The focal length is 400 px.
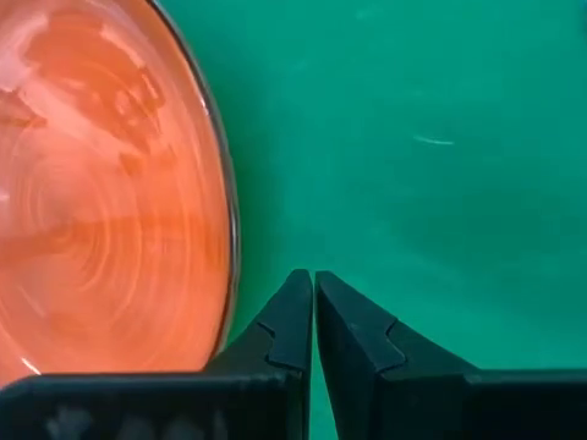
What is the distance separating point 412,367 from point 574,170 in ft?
0.35

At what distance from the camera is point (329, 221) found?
0.551 feet

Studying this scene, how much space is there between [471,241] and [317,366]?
86 millimetres

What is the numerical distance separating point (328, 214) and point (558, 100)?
88mm

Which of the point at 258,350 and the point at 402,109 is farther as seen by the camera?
the point at 402,109

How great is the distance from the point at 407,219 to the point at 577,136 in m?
0.06

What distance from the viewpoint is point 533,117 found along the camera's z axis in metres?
0.13

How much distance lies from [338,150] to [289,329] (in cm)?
10.5

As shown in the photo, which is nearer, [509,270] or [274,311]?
[274,311]

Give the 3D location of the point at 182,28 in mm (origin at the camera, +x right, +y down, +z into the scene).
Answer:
(-53, -92, 189)

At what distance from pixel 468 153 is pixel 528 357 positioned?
0.247ft

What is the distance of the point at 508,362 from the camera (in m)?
0.14

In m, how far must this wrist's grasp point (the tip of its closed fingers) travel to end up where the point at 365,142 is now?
0.07

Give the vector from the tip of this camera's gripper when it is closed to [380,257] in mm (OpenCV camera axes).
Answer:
(27, -4, 51)

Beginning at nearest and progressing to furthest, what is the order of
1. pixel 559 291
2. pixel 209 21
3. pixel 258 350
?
pixel 258 350 < pixel 559 291 < pixel 209 21

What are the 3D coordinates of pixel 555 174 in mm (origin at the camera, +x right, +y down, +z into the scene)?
(86, -15, 131)

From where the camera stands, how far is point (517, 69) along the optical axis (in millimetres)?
132

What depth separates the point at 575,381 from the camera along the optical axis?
0.04 m

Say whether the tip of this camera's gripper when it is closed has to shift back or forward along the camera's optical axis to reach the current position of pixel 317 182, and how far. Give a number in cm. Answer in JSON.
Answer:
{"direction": "forward", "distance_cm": 5.9}

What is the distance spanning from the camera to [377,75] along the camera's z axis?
152 mm

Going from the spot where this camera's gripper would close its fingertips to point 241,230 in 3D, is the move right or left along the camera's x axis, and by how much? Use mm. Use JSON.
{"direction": "left", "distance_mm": 33}

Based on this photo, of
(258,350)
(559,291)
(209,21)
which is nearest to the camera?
(258,350)

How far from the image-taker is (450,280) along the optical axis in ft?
0.49

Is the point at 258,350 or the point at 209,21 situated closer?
the point at 258,350

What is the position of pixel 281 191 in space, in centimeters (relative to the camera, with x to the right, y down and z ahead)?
(-0.5, -1.3, 17.6)

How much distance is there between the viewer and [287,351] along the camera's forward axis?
6.3 centimetres

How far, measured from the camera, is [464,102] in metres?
0.14
